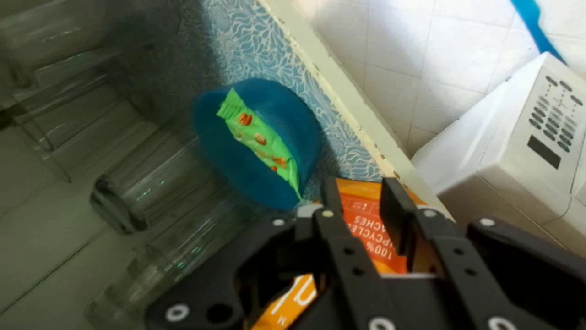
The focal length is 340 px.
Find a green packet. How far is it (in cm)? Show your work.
Location: (255, 134)
Endpoints: (223, 102), (298, 179)
Apparent span = √((298 − 223)² + (179 − 102)²) = 107 px
Physical span ≈ 7.8 cm
Distance from the camera = focal length × physical span ÷ apparent span = 340 × 7.8 ÷ 107 = 24.8 cm
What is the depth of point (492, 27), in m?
0.474
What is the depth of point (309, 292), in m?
0.230
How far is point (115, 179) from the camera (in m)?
0.307
